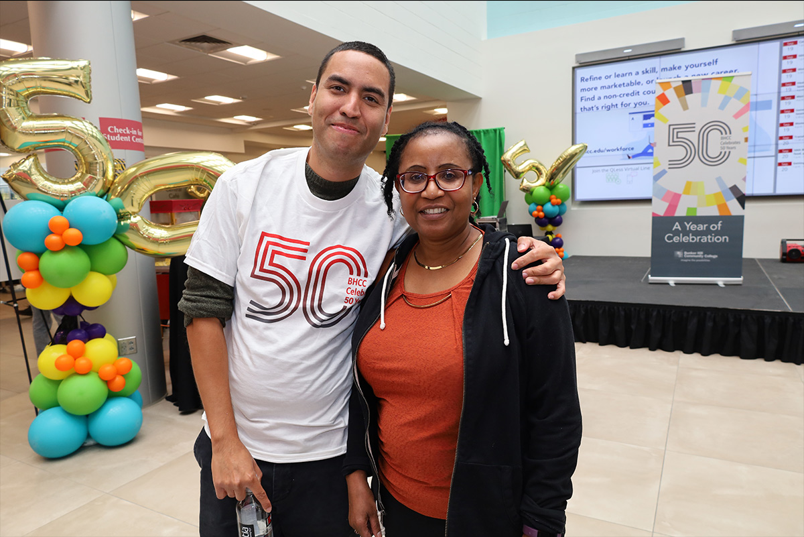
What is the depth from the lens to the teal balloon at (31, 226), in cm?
241.2
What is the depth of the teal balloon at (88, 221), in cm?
250.2
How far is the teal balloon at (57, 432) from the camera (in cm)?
263.1
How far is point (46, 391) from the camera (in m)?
2.666
